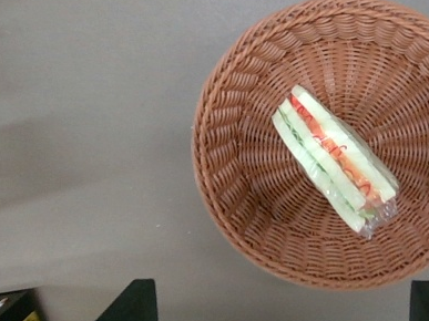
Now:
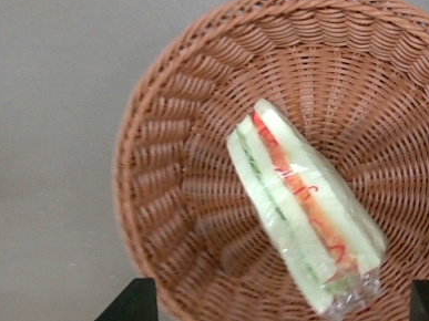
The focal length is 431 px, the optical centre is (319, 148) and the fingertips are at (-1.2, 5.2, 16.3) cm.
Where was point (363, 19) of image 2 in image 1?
[368, 19]
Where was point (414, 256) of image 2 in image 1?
[420, 195]
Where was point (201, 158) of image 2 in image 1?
[252, 134]
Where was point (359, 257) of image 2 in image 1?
[381, 191]
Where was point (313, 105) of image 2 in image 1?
[334, 86]
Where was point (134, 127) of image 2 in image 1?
[205, 115]
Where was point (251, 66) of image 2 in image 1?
[284, 61]
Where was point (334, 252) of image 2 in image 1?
[363, 189]
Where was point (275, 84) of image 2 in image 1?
[304, 73]
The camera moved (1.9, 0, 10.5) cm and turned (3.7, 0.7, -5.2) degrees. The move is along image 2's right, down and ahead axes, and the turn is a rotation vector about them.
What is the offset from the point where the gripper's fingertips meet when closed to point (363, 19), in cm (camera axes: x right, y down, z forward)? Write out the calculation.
In image 1: (368, 19)
Lens distortion: small
Corrected for the turn = (368, 19) rotated by (-3.7, -0.7, 5.2) degrees = (372, 54)
Shift in y = 54 − 19 = 35 px
Pixels from centre = 54 − 148 = -94 px
Depth = (focal length × move down − pixels from centre × move ahead) ÷ shift = (431 × 0 − (-94) × 10.5) ÷ 35 = (0 − (-987)) ÷ 35 = 987 ÷ 35 = 28.2 cm
Right of the camera = (x − centre x) × depth ÷ focal length = (363 − 319) × 28.2 ÷ 431 = 2.9 cm
Down from the camera = (y − centre y) × depth ÷ focal length = (19 − 148) × 28.2 ÷ 431 = -8.4 cm
From the fingertips = (right, down, depth) − fingertips = (2.9, -8.4, 28.2) − (-1.2, 5.2, 16.3) = (4.1, -13.6, 11.9) cm
If I closed now, would that point be between the fingertips? no
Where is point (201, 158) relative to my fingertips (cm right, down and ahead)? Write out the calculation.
In image 1: (252, 134)
Lens distortion: small
Corrected for the turn = (252, 134) rotated by (-3.7, -0.7, 5.2) degrees = (247, 156)
Shift in x = 247 − 201 = 46 px
Pixels from centre = 247 − 319 = -72 px
Depth = (focal length × move right − pixels from centre × move ahead) ÷ shift = (431 × 1.9 − (-72) × 10.5) ÷ 46 = (818.9 − (-756)) ÷ 46 = 1574.9 ÷ 46 = 34.2 cm
Right of the camera = (x − centre x) × depth ÷ focal length = (201 − 319) × 34.2 ÷ 431 = -9.4 cm
Down from the camera = (y − centre y) × depth ÷ focal length = (158 − 148) × 34.2 ÷ 431 = 0.8 cm
From the fingertips = (right, down, depth) − fingertips = (-9.4, 0.8, 34.2) − (-1.2, 5.2, 16.3) = (-8.2, -4.4, 17.9) cm
If I closed now, would that point be between the fingertips? no
